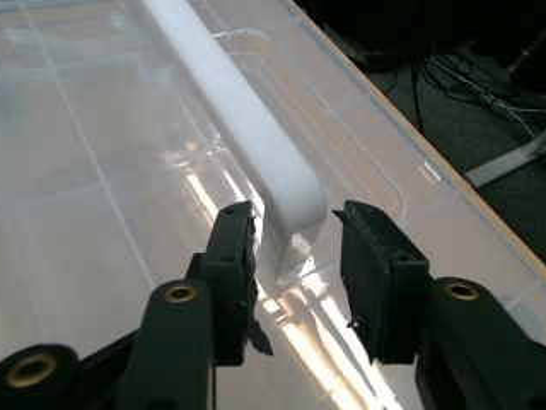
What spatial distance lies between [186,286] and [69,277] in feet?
0.824

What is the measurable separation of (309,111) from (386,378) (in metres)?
0.282

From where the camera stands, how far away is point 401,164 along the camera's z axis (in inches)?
16.19

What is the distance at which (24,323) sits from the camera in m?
0.254

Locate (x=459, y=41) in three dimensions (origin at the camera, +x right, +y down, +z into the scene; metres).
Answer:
(0.913, -0.797, 1.816)

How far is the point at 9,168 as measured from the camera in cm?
31.2

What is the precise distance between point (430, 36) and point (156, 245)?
1.648 m

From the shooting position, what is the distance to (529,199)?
1397mm

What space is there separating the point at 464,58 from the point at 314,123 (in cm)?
175.8

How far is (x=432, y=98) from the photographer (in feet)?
5.229

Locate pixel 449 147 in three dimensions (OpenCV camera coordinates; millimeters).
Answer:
(689, -224, 1456)

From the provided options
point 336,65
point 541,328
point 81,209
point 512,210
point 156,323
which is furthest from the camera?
point 512,210

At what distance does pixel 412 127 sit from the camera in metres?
0.450

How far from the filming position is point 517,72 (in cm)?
177.1

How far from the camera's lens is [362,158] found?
405mm

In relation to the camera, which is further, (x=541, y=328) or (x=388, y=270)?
(x=541, y=328)

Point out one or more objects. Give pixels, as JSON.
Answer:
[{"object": "handle", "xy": [248, 120]}]

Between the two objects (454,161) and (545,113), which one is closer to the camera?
(454,161)
